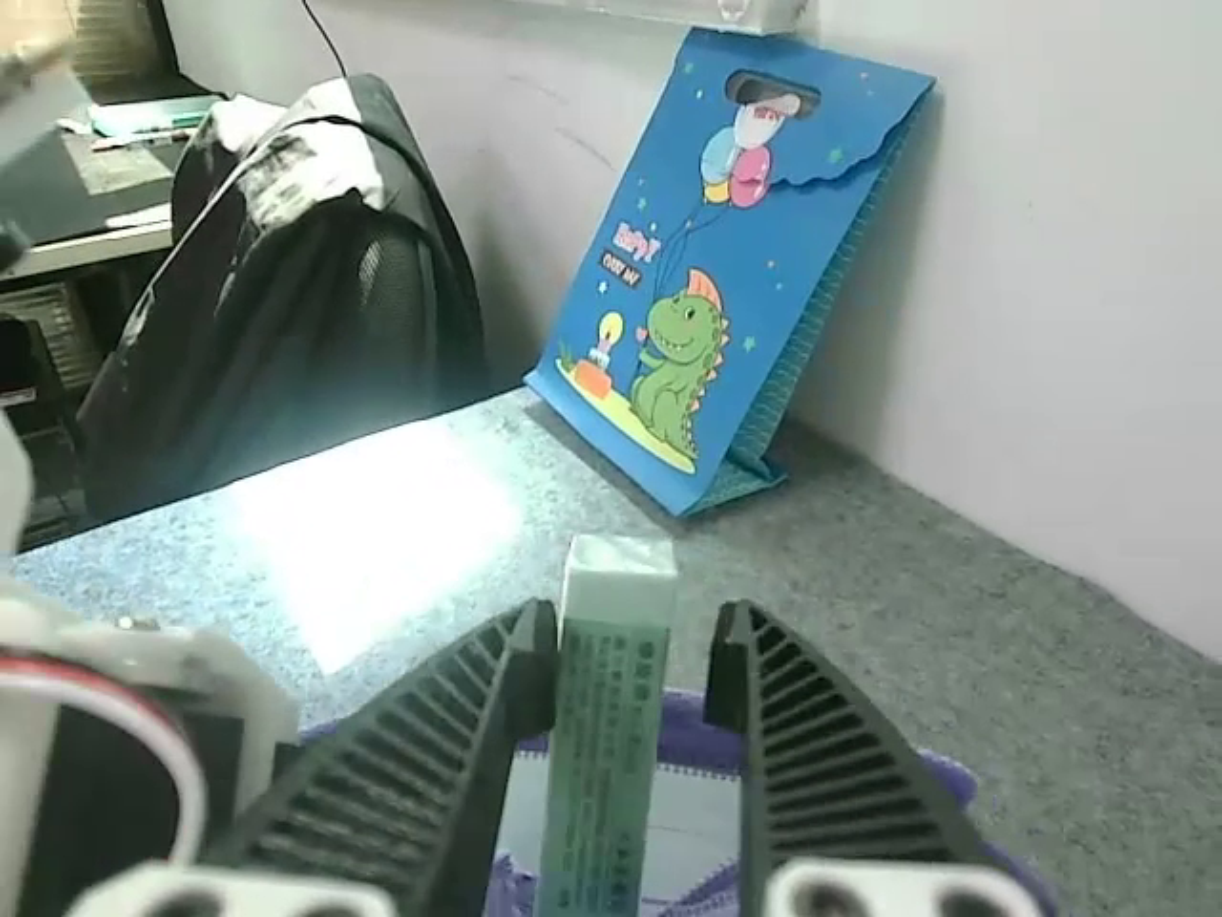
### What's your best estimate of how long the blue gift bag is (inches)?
10.8

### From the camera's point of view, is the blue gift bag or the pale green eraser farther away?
blue gift bag

